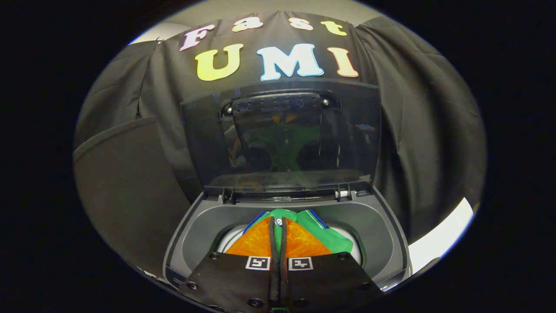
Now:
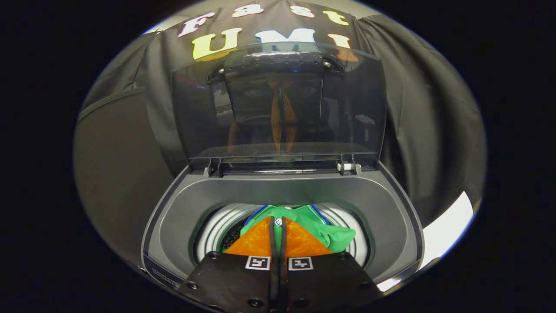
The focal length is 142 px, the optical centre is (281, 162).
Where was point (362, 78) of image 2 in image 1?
[359, 110]
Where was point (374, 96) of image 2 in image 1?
[370, 126]
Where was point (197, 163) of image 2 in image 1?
[211, 190]
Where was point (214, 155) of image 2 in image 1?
[226, 185]
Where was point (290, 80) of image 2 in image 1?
[292, 118]
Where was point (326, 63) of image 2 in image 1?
[325, 101]
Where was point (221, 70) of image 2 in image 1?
[229, 110]
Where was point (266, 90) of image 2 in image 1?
[271, 128]
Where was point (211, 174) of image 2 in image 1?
[225, 201]
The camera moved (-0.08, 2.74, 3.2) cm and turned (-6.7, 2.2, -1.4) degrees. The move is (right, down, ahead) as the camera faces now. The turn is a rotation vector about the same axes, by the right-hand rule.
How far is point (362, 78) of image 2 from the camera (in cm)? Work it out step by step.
Same point in image 1: (359, 110)
Lens distortion: too large to triangulate
Estimated depth ≈ 14.3 cm
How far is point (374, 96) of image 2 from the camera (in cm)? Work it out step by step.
Same point in image 1: (370, 126)
Lens distortion: too large to triangulate
Estimated depth ≈ 15.7 cm
